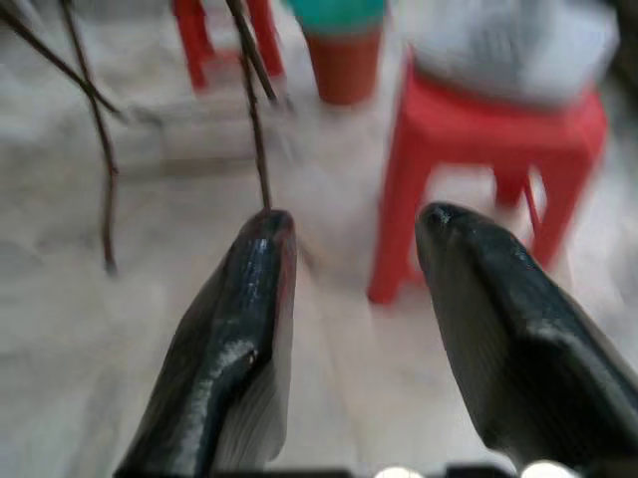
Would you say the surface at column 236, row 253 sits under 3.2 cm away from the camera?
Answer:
No.
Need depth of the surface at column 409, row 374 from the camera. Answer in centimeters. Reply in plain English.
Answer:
The distance between the lens and the surface at column 409, row 374 is 79.8 cm.
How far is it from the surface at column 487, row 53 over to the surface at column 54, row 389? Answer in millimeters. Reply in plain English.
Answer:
The segment joining the surface at column 487, row 53 and the surface at column 54, row 389 has a length of 1007 mm.
